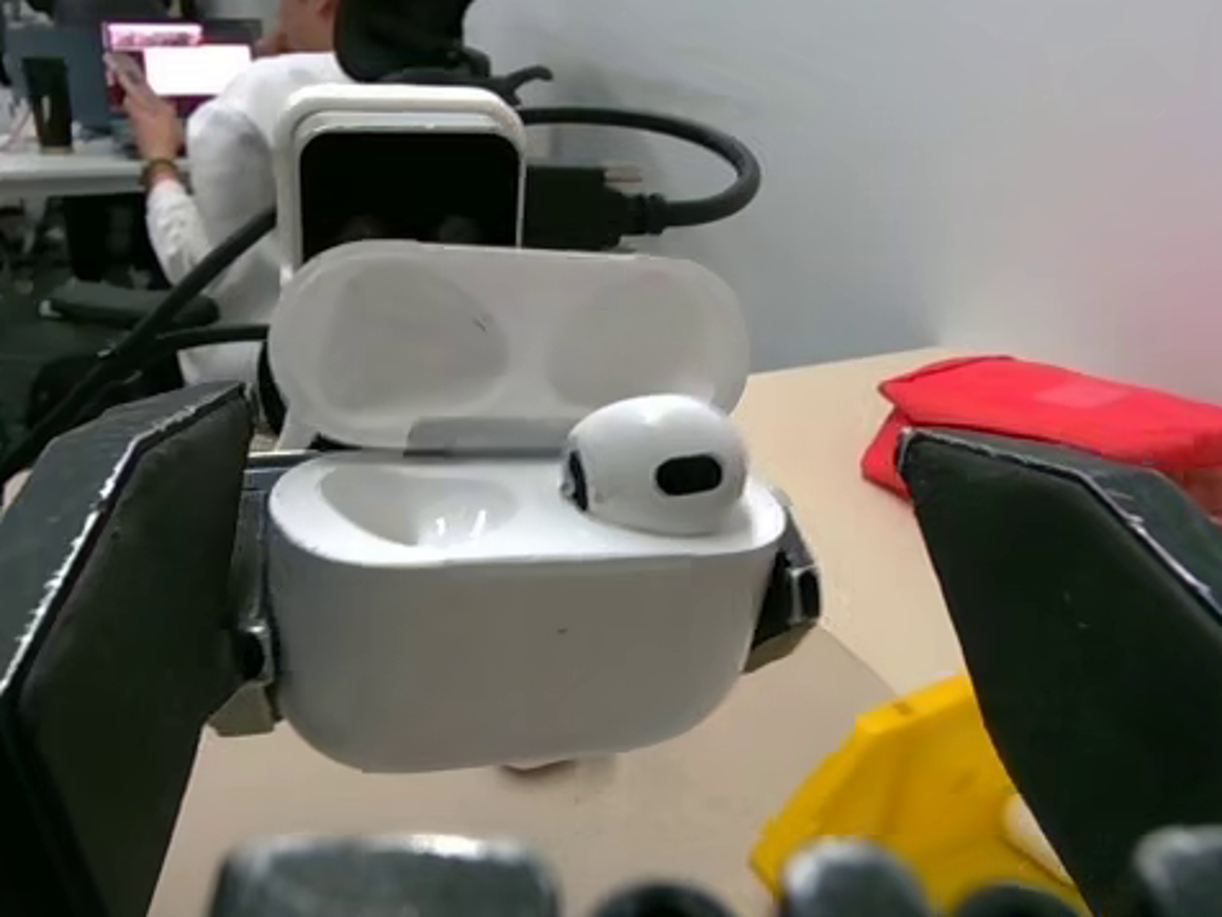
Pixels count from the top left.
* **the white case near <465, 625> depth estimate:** 9.6 cm
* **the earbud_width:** 1.8 cm
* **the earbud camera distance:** 10.0 cm
